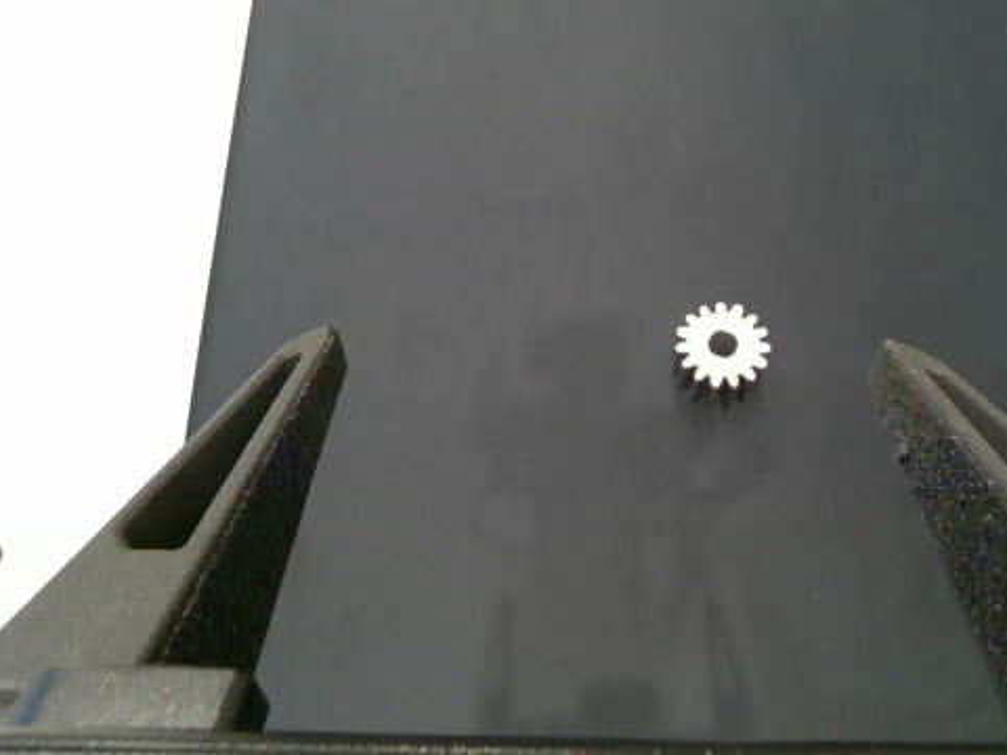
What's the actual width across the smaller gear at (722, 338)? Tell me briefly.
Probably around 1.9 inches.

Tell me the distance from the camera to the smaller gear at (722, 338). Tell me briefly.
Roughly 14.9 inches.

